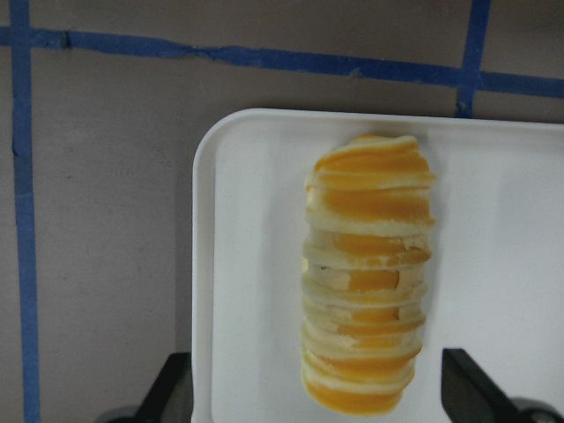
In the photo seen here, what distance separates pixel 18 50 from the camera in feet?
0.69

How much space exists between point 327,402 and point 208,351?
0.251 feet

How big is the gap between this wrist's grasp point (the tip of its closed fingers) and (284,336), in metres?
0.09

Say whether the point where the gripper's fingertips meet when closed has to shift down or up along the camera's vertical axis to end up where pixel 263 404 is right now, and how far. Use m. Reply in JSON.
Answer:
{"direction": "down", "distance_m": 0.062}

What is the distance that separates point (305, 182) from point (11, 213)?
0.17m

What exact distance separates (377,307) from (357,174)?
6.4 centimetres

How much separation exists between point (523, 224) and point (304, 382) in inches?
6.08

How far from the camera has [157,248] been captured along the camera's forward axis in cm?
23.4

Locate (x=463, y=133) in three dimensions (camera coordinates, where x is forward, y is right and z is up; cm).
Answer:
(22.2, 9.6, 4.1)

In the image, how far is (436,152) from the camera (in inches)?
8.82

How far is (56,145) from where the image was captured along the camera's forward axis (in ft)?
0.72

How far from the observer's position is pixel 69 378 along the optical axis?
0.25 metres

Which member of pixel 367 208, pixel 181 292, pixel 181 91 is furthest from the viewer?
pixel 181 292

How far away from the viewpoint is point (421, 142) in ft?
0.73

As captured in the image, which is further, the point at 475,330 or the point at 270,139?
the point at 475,330

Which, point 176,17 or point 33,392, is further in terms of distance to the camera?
point 33,392

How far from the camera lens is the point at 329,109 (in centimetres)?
22.0

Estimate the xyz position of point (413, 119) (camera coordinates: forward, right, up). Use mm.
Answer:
(211, 66, 46)

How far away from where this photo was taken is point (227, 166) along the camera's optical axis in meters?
0.22

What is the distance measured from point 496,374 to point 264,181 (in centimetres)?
18.9

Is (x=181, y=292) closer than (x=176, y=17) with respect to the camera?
No

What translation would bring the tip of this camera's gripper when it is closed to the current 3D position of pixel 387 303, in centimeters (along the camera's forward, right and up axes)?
(3.6, 3.7, 1.4)

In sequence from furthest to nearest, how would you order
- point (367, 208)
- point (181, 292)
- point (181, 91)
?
1. point (181, 292)
2. point (181, 91)
3. point (367, 208)

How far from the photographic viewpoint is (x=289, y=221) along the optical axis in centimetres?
23.1

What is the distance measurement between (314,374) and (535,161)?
169mm

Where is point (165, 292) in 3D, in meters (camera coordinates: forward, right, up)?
(0.239, -0.072, -0.049)

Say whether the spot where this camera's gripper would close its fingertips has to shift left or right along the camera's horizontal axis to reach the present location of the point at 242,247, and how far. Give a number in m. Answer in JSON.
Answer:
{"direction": "left", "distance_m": 0.036}
